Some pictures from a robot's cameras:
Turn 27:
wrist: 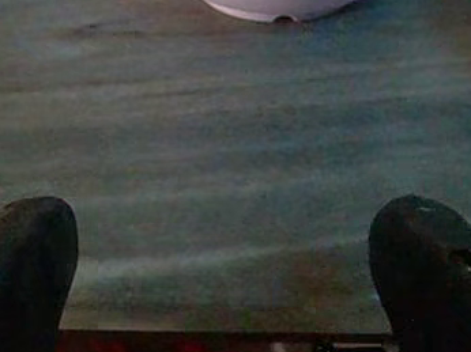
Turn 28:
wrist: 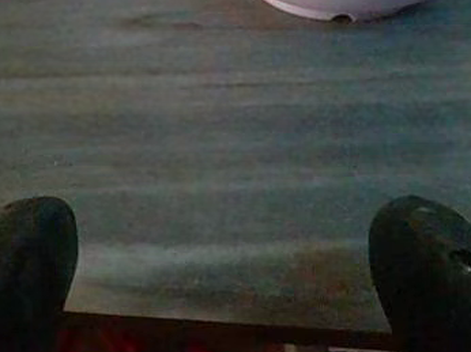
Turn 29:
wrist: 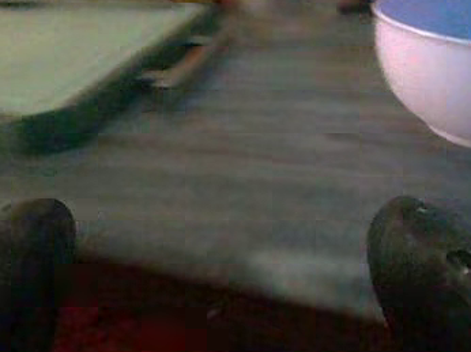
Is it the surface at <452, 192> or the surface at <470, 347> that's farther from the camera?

surface at <452, 192>

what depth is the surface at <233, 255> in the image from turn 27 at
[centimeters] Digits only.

13.4

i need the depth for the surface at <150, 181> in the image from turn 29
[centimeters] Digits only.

25.8

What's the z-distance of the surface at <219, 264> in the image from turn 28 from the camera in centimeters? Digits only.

12.9

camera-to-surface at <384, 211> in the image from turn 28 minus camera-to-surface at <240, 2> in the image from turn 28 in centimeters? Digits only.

-12.2

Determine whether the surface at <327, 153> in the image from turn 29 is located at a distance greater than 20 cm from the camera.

Yes.

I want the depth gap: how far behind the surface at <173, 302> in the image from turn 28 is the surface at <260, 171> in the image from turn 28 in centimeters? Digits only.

2.5

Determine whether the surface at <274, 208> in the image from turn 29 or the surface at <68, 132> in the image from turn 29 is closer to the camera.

surface at <274, 208> in the image from turn 29

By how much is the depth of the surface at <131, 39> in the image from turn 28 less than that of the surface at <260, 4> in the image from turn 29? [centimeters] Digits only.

25.6

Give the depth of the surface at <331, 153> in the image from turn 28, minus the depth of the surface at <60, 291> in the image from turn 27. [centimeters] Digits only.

6.8

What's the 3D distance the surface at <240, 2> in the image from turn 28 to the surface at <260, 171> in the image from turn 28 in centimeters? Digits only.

9.9

